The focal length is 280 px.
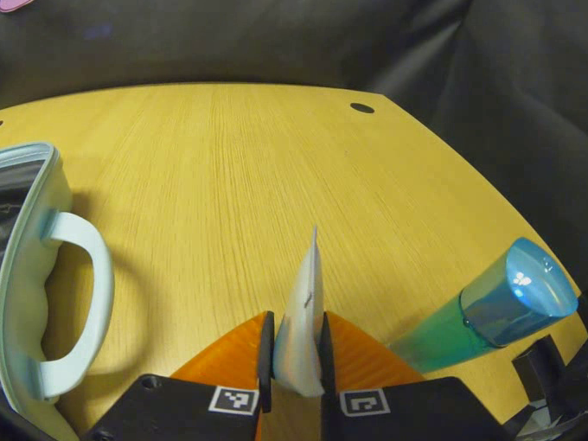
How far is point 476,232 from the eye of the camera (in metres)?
0.284

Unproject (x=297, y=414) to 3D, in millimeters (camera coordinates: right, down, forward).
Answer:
(0, 135, 130)

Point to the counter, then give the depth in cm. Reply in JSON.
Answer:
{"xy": [233, 164], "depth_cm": 30.6}

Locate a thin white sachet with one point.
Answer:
(303,319)

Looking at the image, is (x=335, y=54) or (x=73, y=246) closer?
(x=73, y=246)

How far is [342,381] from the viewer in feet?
0.255

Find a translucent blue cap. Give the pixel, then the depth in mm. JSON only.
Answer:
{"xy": [494, 311], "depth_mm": 83}

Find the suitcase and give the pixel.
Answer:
(8, 277)

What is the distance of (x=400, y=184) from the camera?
1.080ft

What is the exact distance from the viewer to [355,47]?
51.8cm

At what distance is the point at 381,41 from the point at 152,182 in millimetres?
622

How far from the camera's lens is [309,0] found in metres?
0.408

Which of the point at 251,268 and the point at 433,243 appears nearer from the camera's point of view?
the point at 251,268

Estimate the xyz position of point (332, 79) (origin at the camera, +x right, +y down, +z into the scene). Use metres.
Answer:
(0.091, -0.385, 0.583)

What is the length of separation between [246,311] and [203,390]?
0.117 metres

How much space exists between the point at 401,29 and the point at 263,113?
0.463 meters

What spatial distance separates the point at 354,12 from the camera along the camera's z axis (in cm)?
44.4

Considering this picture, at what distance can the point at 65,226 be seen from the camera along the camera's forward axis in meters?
0.143

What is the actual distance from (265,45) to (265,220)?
0.487m

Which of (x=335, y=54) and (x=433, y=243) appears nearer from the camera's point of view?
(x=433, y=243)

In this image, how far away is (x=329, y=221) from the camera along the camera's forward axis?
0.262 meters
